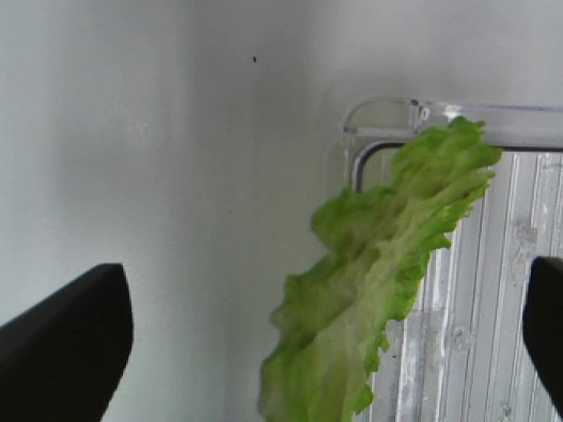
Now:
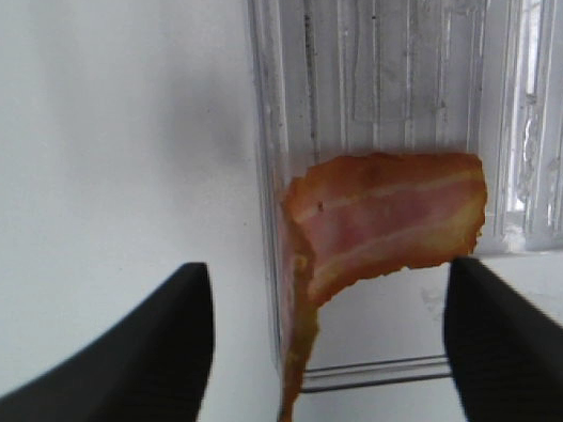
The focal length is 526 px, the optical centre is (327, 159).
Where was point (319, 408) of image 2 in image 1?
out of view
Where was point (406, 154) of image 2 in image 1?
out of view
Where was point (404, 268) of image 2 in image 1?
out of view
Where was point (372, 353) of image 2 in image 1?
out of view
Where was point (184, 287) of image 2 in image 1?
on the gripper
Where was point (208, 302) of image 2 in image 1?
on the gripper
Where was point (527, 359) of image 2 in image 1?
on the gripper
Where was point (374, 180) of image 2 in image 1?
out of view
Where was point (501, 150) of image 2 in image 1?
out of view
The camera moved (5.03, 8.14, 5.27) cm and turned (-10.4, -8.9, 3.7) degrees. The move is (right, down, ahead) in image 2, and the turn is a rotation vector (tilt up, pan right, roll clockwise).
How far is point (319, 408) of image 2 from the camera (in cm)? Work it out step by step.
Match in image 1: out of view, so can't triangulate
Depth by eye ≈ 21.0 cm
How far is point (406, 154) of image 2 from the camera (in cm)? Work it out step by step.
Match in image 1: out of view, so can't triangulate
Depth by eye ≈ 18.0 cm
